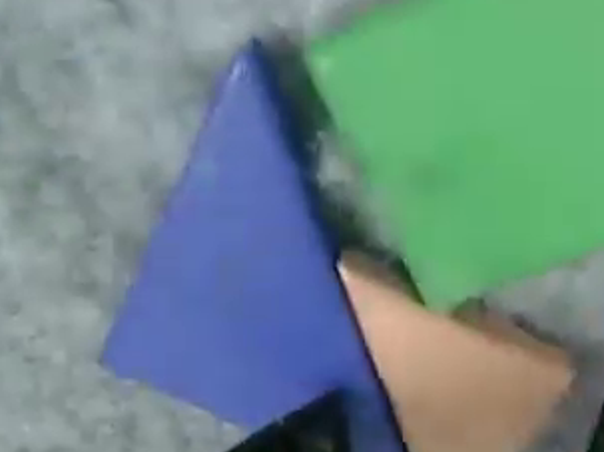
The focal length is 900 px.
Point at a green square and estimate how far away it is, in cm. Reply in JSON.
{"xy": [503, 104], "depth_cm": 9.9}
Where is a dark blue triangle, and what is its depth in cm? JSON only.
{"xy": [236, 323], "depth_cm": 11.8}
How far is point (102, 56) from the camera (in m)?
0.11
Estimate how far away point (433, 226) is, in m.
0.11
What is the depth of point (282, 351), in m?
0.12
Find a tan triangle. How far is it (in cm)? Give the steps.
Pixel: (475, 387)
Edges: (394, 405), (553, 347)
Size in pixels = √((553 − 394)² + (405 − 347)²) = 169 px
True size ≈ 2.3 cm
Distance = focal length × true size ÷ size in pixels = 900 × 2.3 ÷ 169 = 12.2 cm
